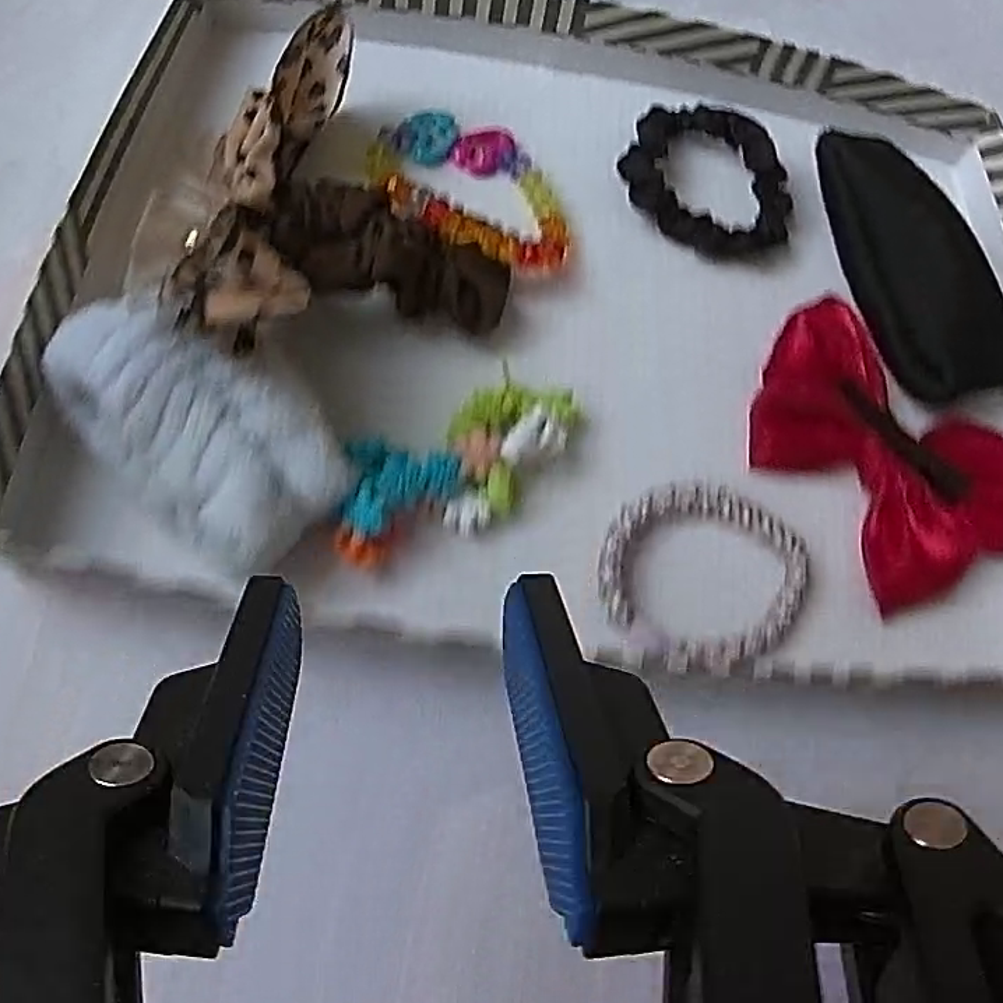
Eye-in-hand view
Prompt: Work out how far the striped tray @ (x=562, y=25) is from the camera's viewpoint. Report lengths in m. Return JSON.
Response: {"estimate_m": 0.297}

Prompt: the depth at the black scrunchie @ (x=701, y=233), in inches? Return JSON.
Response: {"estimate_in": 10.7}

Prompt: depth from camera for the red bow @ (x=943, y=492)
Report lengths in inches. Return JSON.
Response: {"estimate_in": 8.8}

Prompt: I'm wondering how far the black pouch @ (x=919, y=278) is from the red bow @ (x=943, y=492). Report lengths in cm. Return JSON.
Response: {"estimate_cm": 7.1}

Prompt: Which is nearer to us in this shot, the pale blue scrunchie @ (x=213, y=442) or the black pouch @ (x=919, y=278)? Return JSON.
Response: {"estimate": "pale blue scrunchie"}

